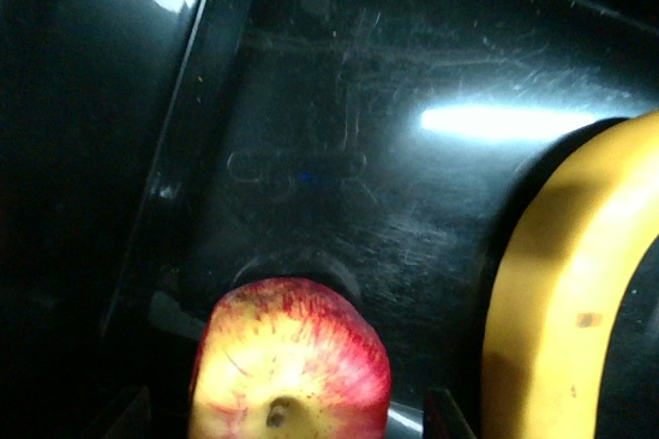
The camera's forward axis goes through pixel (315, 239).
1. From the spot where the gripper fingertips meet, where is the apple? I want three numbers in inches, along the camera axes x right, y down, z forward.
[0.1, -0.9, -1.1]
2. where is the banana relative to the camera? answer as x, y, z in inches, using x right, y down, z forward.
[3.6, 0.0, 6.2]
